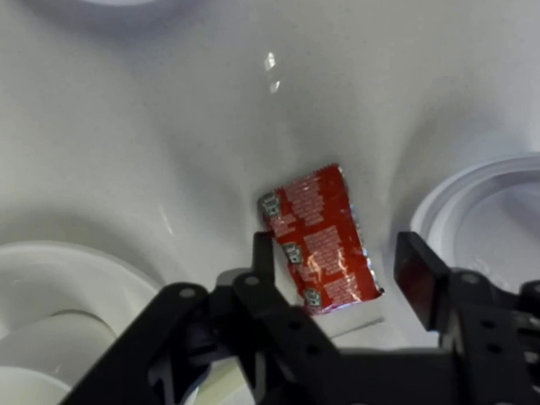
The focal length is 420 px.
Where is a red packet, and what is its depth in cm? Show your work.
Pixel: (324, 239)
Edge pixels: (285, 255), (357, 230)
Span in pixels = √((357 − 285)² + (255 − 230)²) = 76 px
Real span ≈ 3.1 cm
Depth = focal length × real span / span in pixels = 420 × 3.1 / 76 = 17.1 cm
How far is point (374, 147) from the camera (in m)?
0.163
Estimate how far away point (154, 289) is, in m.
0.174
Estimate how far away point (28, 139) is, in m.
0.170
